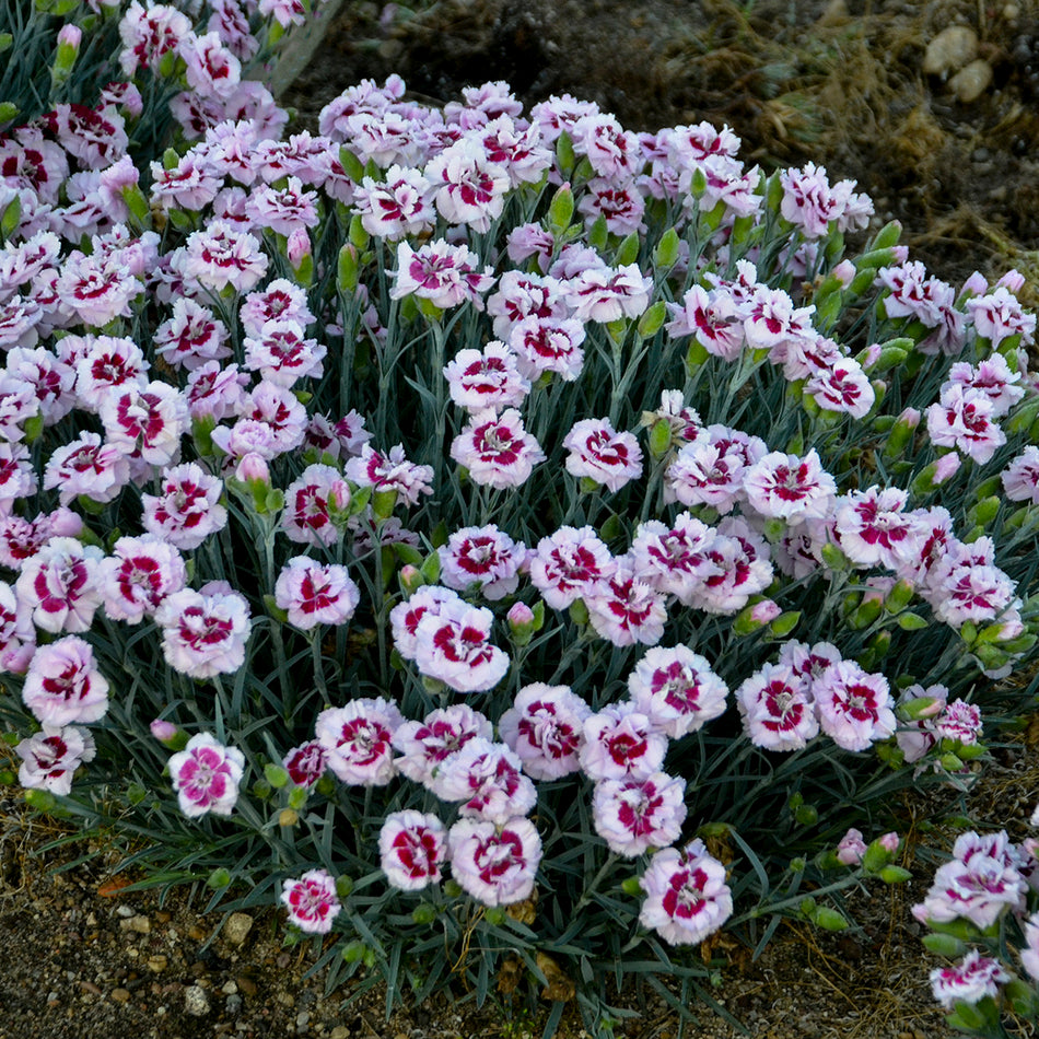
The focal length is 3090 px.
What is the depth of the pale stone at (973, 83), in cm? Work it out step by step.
Edges: (954, 95), (990, 66)
Actual size ≈ 3.1 cm
Size in pixels = √((990 - 954)² + (95 - 66)²) = 46 px
Depth = focal length · actual size / size in pixels = 3090 · 3.1 / 46 = 208.2 cm
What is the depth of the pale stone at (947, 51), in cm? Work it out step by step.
Edges: (923, 70), (975, 32)
Actual size ≈ 4.3 cm
Size in pixels = √((975 - 923)² + (70 - 32)²) = 64 px
Depth = focal length · actual size / size in pixels = 3090 · 4.3 / 64 = 207.6 cm
